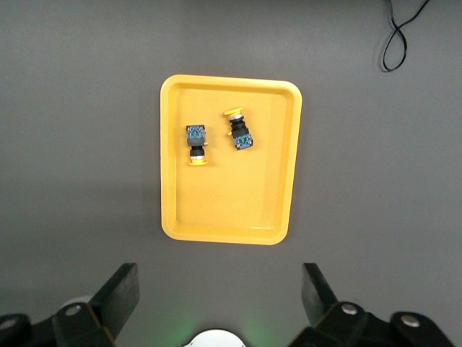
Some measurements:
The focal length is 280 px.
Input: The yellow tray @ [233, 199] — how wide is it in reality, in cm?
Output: 26.6 cm
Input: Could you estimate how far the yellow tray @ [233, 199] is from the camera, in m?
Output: 0.602 m
